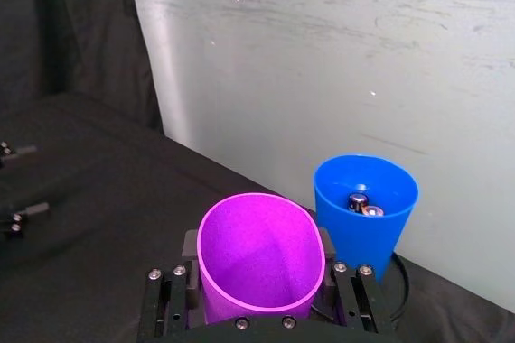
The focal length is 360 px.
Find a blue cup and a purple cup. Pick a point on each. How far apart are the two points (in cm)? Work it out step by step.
Blue cup: at (362, 238), depth ≈ 20.9 cm
Purple cup: at (260, 248), depth ≈ 17.0 cm
Gap across the image ≈ 6.4 cm
Depth gap = 20.9 − 17.0 = 3.9 cm
Total distance = √(gap across the image² + depth gap²) = √(6.4² + 3.9²) = 7.5 cm
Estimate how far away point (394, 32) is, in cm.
58.0
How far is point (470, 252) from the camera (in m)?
0.652
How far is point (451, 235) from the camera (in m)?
0.662
